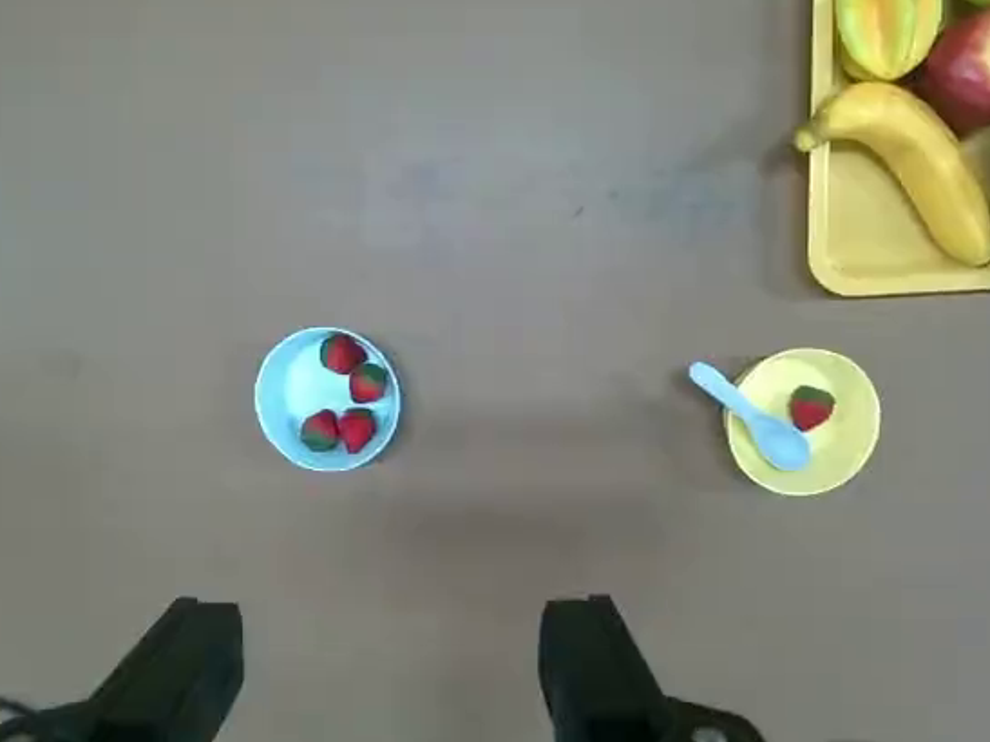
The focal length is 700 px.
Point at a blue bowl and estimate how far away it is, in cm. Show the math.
Pixel: (281, 400)
Endpoints: (328, 328), (328, 471)
Size in pixels = 471 - 328 = 143 px
True size ~ 11.9 cm
Depth = focal length * true size / size in pixels = 700 * 11.9 / 143 = 58.3 cm
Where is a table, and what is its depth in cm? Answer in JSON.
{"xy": [473, 275], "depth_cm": 59.4}
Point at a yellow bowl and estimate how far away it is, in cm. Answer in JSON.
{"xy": [844, 464], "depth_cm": 55.8}
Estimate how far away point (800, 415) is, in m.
0.57
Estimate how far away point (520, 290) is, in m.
0.59
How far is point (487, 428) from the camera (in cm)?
61.4
